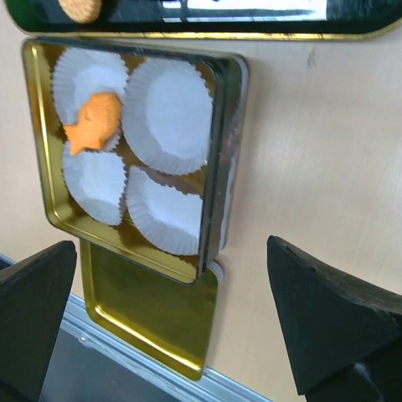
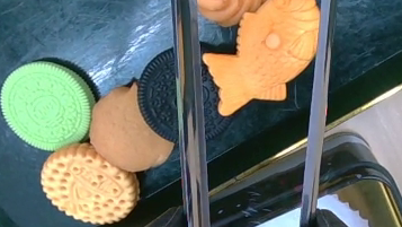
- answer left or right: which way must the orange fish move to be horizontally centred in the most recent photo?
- Left
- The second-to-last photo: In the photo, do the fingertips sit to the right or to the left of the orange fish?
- Right
